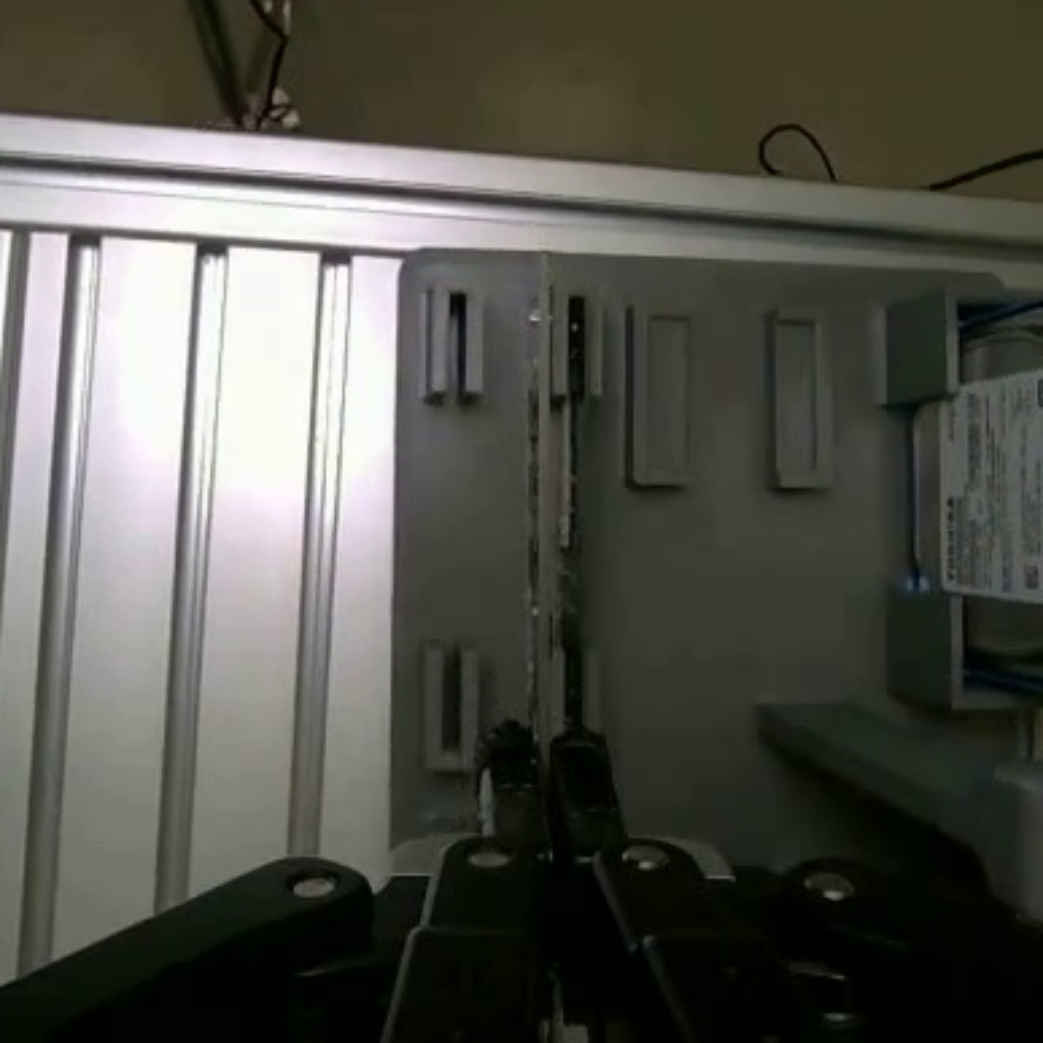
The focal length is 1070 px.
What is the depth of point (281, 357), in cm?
33.7
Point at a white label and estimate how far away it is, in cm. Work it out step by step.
Location: (1028, 505)
Opposite edges: (1022, 372), (1028, 598)
Apparent size = sqrt((1028 - 1022)^2 + (598 - 372)^2) = 226 px
Actual size: about 6.0 cm
Distance from the camera = focal length * actual size / apparent size = 1070 * 6.0 / 226 = 28.4 cm
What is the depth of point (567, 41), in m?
1.23
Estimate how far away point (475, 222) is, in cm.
34.3
